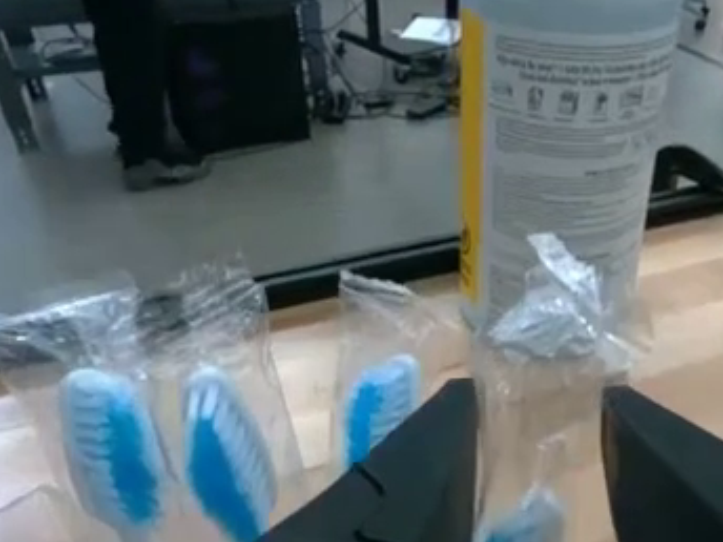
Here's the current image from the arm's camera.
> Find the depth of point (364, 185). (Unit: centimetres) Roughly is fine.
244 cm
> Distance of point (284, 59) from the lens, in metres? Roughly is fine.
2.60 m
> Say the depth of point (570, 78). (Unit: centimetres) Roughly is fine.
30 cm
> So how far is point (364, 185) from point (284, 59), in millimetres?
577 mm
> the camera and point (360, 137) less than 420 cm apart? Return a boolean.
true
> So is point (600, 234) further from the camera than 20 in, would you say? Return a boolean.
false
